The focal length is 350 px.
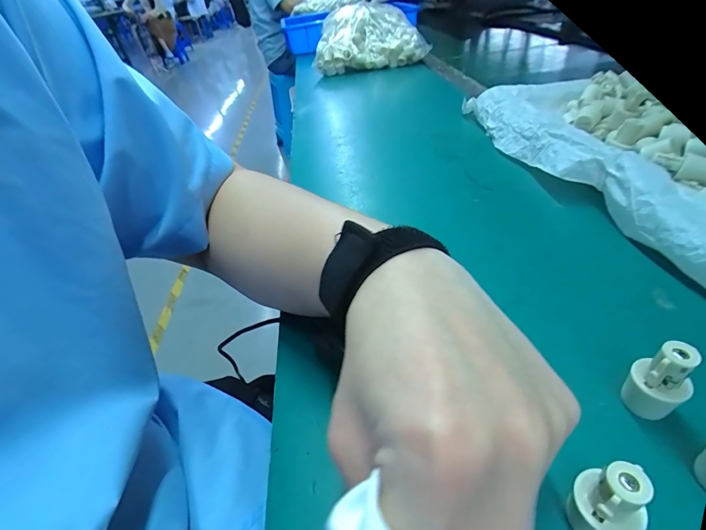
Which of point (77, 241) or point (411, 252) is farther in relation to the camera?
point (77, 241)

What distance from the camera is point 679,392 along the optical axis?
155 millimetres

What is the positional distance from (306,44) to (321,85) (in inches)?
13.37

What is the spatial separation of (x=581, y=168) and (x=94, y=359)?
38.5cm

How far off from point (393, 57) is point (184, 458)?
914 mm

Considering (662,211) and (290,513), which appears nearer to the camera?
(290,513)

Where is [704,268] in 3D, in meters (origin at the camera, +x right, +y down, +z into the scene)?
(0.227, 0.003, 0.218)

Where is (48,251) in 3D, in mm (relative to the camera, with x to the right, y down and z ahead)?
(-148, -6, 179)

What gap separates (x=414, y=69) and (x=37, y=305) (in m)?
0.874

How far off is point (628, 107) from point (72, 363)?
515mm

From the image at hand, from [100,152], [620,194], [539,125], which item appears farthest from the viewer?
[539,125]

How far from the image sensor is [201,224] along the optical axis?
264mm

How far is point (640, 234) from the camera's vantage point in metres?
0.259

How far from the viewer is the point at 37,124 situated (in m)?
0.168

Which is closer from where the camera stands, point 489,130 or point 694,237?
point 694,237

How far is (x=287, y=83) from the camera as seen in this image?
7.027ft

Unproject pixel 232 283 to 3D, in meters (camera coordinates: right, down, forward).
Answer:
(-0.098, 0.015, 0.292)

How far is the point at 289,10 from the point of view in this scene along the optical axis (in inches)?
81.95

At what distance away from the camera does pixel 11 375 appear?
16.1 centimetres

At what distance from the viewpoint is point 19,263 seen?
17.2cm

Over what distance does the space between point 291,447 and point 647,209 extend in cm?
29.3

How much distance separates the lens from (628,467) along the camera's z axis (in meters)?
0.119

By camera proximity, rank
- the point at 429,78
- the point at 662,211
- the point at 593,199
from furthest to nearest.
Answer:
the point at 429,78, the point at 593,199, the point at 662,211
